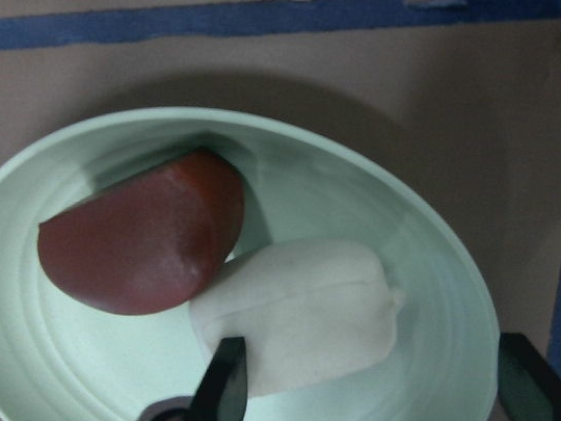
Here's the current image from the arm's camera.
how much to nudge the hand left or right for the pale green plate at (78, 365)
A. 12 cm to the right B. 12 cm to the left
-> B
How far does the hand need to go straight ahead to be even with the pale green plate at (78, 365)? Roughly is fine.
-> 4 cm
